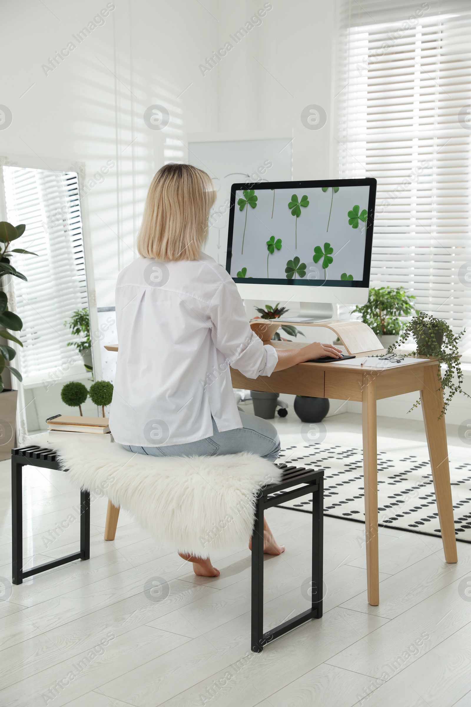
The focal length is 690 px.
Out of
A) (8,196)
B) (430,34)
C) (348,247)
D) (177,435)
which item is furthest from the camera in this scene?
(430,34)

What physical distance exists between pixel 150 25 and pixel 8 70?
4.20 ft

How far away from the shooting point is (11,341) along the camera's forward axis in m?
4.01

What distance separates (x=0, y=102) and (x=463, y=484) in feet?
10.6

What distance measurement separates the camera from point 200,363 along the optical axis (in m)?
1.86

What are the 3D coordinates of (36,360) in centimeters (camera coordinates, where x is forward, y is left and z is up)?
(418, 121, -4)

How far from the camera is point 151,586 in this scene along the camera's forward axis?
2.18 m

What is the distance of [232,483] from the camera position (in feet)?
5.61

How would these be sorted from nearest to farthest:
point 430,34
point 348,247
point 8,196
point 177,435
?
point 177,435
point 348,247
point 8,196
point 430,34

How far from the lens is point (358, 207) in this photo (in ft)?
7.91

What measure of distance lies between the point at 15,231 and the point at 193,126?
2.12 metres

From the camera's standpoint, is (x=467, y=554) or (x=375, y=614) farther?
(x=467, y=554)

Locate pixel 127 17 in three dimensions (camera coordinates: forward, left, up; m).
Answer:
(4.57, 0.72, 2.24)

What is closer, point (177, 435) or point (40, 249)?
point (177, 435)

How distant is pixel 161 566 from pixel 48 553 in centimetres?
43

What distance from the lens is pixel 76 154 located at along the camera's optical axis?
4.38m

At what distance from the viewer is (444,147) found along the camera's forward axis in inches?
184

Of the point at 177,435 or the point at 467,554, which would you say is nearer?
the point at 177,435

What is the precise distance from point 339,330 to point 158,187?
823 mm

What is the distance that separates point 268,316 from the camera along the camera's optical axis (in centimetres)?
454

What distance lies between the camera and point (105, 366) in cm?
457

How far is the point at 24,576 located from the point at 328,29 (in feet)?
13.9

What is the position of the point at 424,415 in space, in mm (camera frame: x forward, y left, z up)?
(2363, -650, -214)
